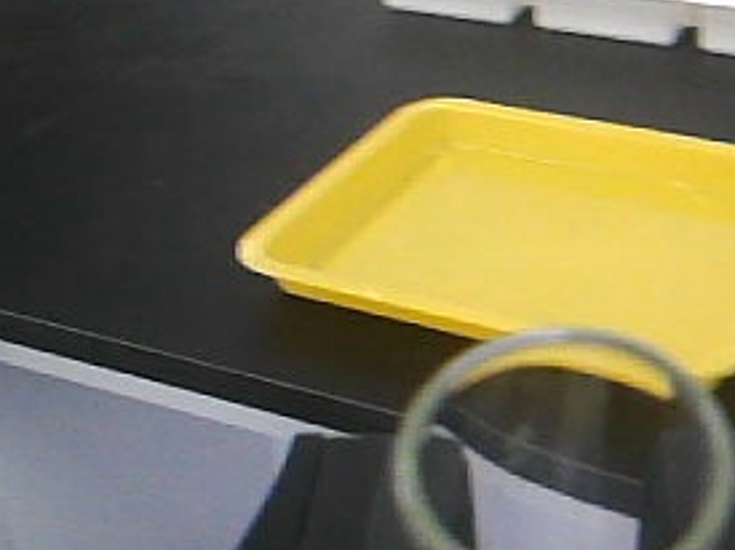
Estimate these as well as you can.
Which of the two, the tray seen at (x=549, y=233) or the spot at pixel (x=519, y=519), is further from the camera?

The more distant is the tray seen at (x=549, y=233).

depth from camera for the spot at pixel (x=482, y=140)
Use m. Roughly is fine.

Depth: 0.98 m.

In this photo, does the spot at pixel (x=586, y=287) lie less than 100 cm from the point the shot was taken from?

yes

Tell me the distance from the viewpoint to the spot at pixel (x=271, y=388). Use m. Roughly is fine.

It's 0.78 m away.

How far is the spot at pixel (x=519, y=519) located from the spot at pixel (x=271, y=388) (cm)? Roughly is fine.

Best guess: 67 cm.

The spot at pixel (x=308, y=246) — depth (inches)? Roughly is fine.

34 in or so.

